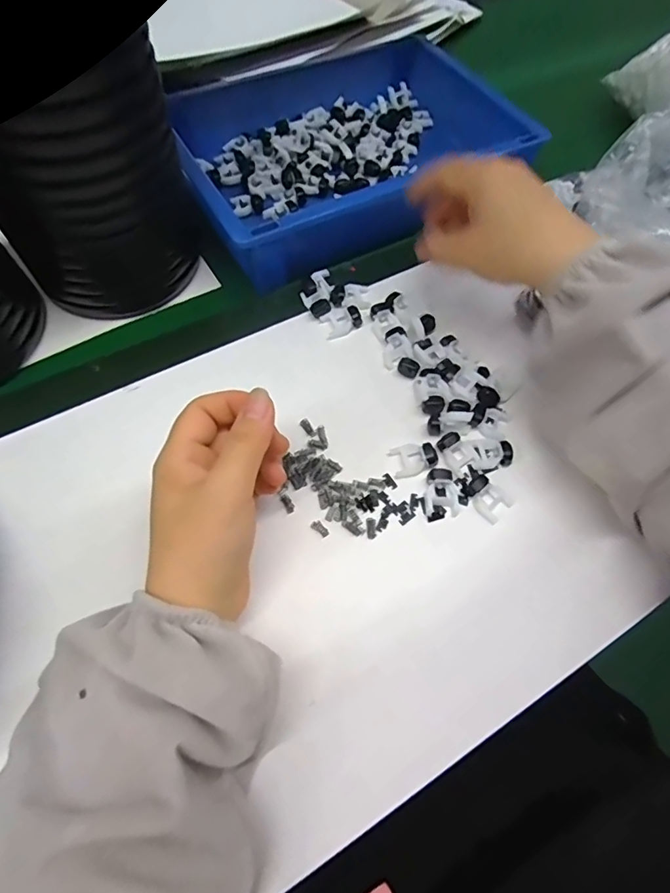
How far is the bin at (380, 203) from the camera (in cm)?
47.0
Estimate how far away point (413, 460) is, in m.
0.334
